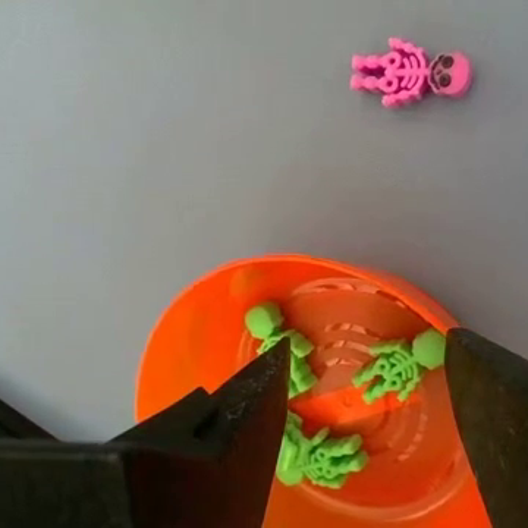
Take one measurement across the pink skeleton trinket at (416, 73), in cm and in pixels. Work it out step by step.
Physical size ~ 3.7 cm
Endpoints: (352, 73), (473, 73)
Size in the image = 473 - 352 = 121 px
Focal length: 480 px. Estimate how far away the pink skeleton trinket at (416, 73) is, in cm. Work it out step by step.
Depth = focal length * physical size / size in the image = 480 * 3.7 / 121 = 14.7 cm
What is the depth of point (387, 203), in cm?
15.8
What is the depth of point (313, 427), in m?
0.18
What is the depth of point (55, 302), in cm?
23.5
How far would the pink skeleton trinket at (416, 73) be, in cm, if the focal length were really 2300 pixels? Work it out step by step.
Depth = focal length * physical size / size in the image = 2300 * 3.7 / 121 = 70.3 cm
